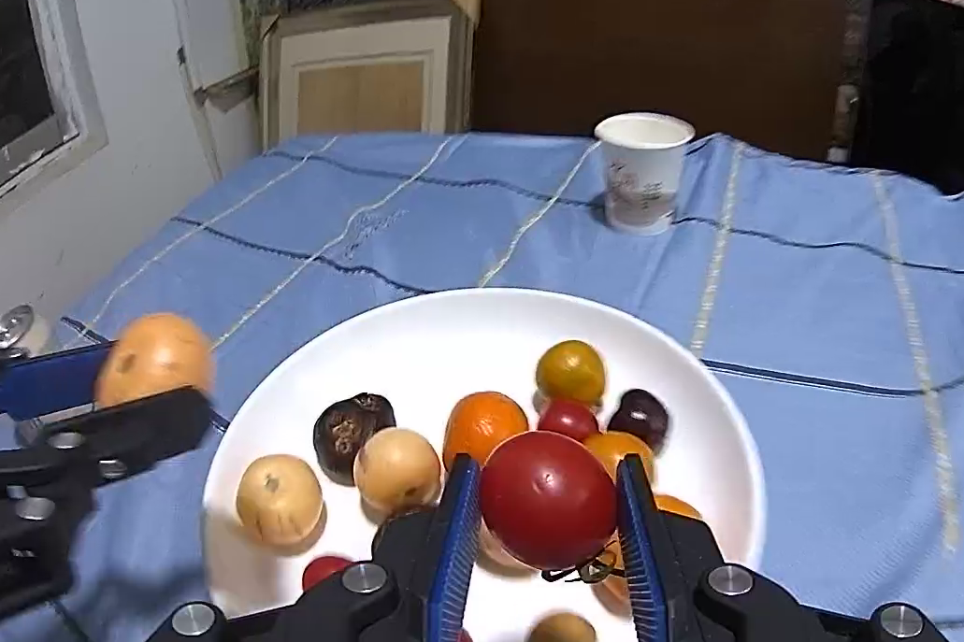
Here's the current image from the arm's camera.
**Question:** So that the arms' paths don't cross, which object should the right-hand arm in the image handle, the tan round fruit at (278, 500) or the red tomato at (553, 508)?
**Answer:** the red tomato

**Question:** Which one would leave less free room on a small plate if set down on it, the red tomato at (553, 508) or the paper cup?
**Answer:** the paper cup

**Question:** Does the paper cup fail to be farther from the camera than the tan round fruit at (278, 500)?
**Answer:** no

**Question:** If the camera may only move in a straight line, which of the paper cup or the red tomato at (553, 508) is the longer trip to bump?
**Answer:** the paper cup

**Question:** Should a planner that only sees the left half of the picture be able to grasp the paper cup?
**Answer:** no

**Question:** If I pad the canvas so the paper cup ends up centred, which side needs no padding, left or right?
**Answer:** left

